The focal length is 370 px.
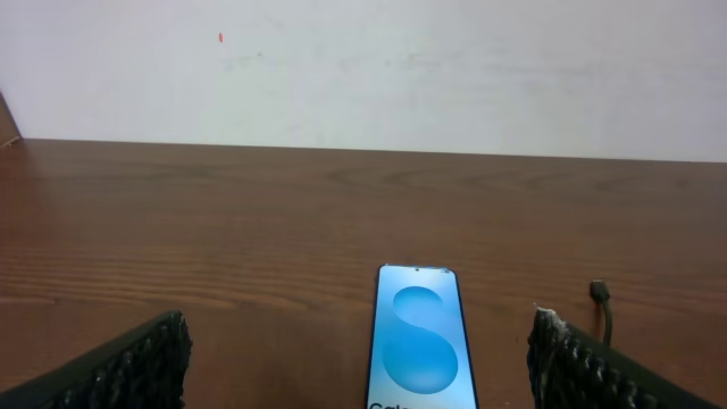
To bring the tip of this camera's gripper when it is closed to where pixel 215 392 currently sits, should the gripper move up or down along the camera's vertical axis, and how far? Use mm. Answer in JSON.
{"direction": "down", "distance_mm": 94}

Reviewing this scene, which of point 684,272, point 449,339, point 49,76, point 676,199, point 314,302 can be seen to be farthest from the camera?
point 49,76

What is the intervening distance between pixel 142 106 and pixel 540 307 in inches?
24.36

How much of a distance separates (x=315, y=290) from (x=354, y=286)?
3.7 cm

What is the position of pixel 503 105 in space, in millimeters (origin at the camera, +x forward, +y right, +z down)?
(584, 218, -159)

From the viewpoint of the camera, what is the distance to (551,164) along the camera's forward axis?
60.4cm

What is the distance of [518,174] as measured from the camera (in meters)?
0.565

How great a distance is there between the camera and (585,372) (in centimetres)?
7.8

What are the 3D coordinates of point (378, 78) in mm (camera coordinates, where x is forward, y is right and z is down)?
(562, 19, -192)

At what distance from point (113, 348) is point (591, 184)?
2.009 ft

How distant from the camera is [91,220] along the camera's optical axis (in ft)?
1.356

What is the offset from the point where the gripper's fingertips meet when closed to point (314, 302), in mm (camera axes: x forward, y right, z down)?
(228, -45, 52)

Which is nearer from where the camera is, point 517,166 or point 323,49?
point 323,49

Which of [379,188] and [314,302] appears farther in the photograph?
[379,188]

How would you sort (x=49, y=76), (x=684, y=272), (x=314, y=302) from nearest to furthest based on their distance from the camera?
(x=314, y=302)
(x=684, y=272)
(x=49, y=76)

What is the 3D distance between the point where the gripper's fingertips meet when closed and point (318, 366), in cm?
19.8

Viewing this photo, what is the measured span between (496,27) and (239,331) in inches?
20.29

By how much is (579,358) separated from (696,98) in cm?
72.4

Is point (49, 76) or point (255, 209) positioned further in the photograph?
point (49, 76)

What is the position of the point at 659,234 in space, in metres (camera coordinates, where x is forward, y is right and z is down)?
(0.439, 0.352, 0.035)

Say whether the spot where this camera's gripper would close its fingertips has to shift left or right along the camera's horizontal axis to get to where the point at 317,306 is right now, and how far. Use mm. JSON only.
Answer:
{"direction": "left", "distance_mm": 42}

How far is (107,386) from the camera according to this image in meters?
0.068

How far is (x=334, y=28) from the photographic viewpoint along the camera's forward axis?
0.527 meters

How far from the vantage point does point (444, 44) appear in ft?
1.767

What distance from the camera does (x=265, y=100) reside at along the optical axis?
576mm

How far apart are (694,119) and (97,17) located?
3.059ft

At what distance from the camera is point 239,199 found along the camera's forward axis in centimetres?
46.7
